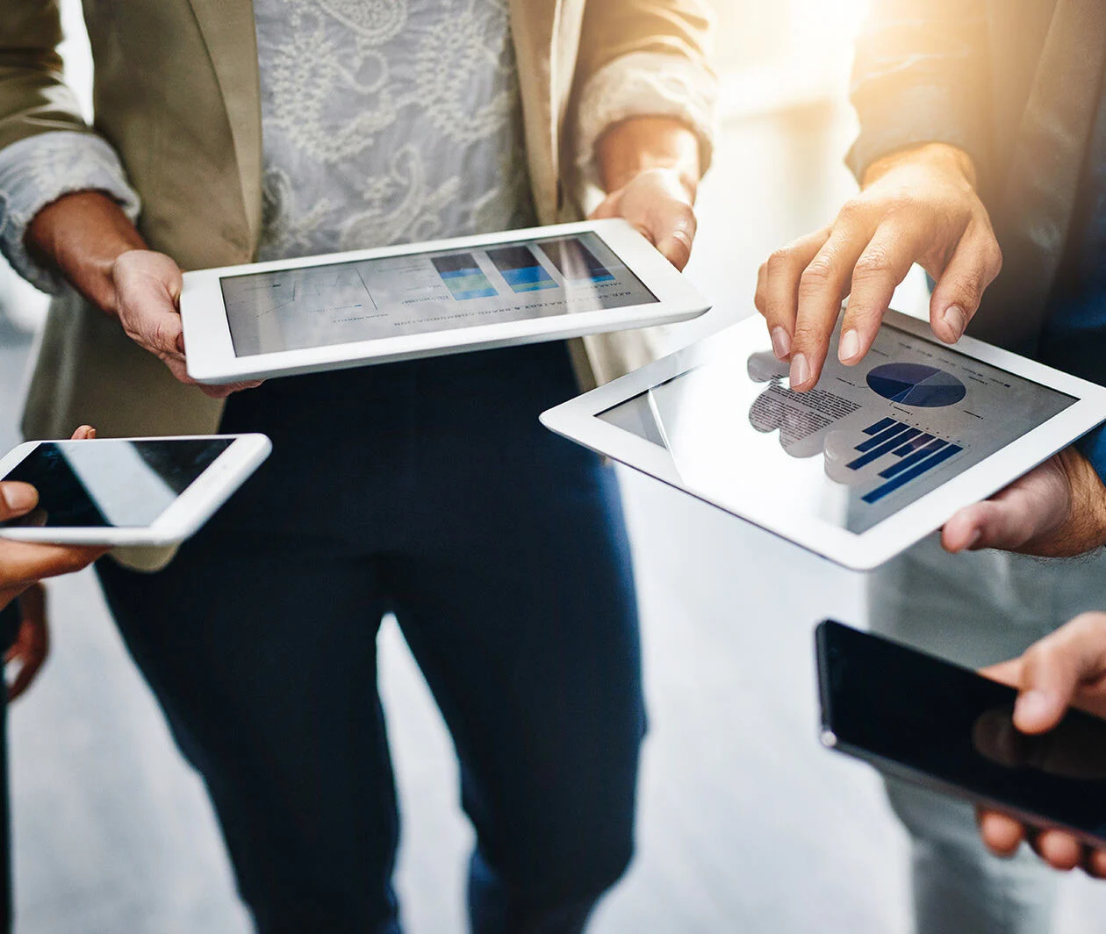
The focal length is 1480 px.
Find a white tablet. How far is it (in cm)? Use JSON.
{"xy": [428, 299], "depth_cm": 74.0}
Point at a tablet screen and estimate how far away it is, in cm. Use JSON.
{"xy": [837, 427], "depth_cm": 69.4}
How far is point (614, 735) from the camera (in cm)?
91.7
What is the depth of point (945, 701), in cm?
62.5
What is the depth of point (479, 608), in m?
0.855
